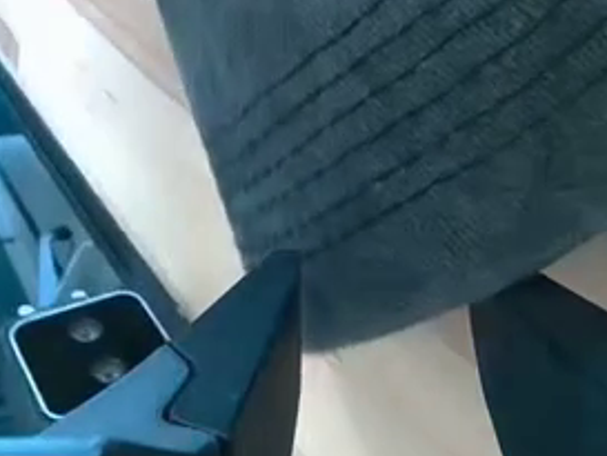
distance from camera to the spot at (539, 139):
9.4 centimetres
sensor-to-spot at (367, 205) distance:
10.8 centimetres
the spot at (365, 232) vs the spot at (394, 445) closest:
the spot at (365, 232)
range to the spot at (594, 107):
9.1 centimetres
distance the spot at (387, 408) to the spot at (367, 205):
7.8 centimetres
